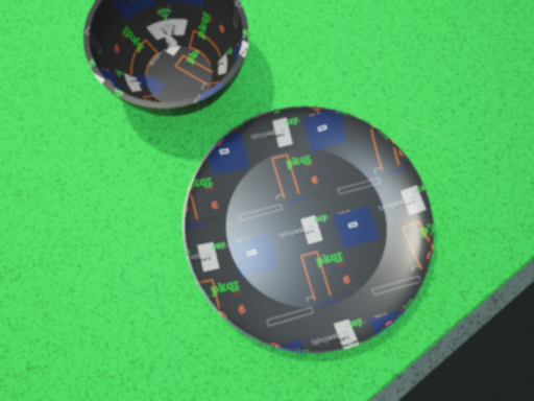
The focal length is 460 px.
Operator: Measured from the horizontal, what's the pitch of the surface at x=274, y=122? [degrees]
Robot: About 27 deg
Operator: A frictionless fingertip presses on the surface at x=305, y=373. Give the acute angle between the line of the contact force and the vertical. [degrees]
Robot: About 0 deg
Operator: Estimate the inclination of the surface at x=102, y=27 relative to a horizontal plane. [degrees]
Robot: About 76 deg
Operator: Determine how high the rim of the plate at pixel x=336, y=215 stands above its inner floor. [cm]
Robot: About 1.1 centimeters
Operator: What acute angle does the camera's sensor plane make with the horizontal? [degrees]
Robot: About 15 deg
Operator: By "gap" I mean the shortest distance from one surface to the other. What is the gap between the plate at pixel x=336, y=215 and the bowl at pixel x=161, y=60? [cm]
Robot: About 2.0 centimeters
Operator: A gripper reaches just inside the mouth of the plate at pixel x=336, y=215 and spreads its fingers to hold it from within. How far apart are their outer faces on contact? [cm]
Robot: About 14.9 centimeters
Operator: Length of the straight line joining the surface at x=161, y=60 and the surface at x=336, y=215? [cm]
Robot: About 15.6 centimeters
